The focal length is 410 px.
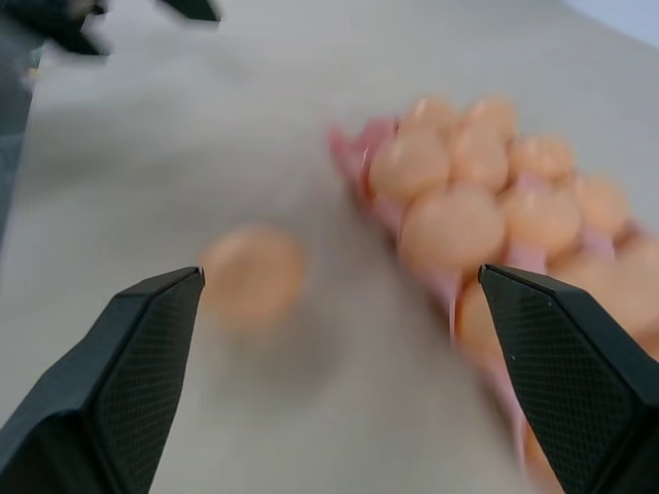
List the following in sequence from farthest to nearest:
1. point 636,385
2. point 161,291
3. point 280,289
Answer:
point 280,289, point 161,291, point 636,385

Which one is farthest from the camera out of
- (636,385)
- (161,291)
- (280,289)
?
(280,289)

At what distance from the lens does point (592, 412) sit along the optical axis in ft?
0.204

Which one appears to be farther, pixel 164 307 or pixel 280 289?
pixel 280 289

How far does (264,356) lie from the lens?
174mm

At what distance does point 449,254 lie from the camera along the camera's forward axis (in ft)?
0.605

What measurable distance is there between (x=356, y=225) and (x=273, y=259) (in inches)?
3.22

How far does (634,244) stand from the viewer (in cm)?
19.0

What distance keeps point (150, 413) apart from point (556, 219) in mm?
192

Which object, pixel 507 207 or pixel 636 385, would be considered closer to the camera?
pixel 636 385

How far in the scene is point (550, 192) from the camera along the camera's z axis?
19.8 centimetres

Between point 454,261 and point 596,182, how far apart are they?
105mm

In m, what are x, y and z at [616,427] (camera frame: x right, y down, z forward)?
(0.042, 0.026, 0.058)

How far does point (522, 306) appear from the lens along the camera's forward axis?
83mm

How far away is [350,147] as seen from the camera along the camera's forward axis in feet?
0.825

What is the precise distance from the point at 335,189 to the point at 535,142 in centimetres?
12.3

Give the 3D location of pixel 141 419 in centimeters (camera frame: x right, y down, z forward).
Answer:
(-3.0, 2.8, 6.6)

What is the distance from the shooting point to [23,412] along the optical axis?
0.054m

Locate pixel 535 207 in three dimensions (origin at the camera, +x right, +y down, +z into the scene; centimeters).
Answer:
(10.3, -1.9, 19.6)

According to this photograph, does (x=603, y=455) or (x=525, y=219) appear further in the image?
(x=525, y=219)

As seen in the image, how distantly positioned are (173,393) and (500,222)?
0.161 m

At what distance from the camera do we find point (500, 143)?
235mm

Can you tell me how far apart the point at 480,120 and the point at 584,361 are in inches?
9.38
